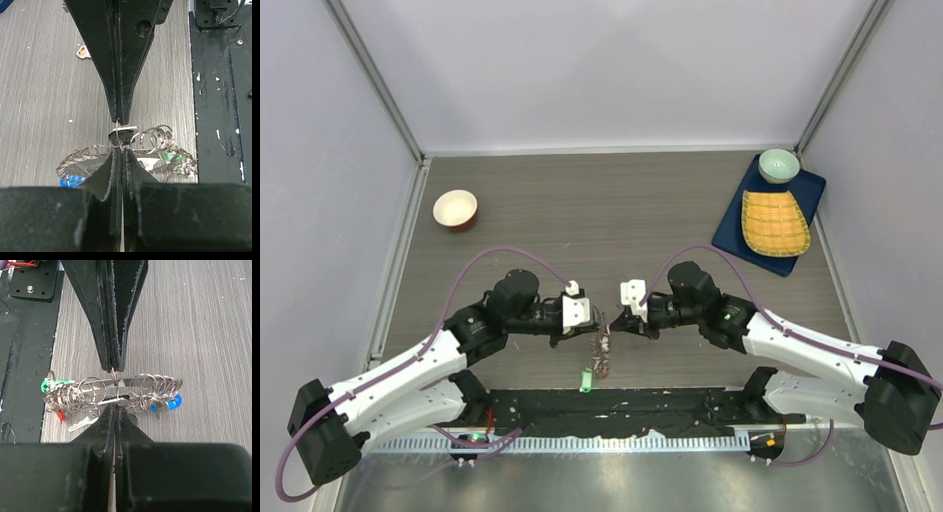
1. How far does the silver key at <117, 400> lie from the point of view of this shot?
around 15.4 cm
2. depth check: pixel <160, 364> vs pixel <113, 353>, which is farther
pixel <160, 364>
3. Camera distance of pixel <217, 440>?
around 29.4 cm
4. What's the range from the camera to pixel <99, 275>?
around 9.4 cm
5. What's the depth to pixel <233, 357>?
around 33.9 cm
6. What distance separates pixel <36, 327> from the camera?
around 31.2 cm
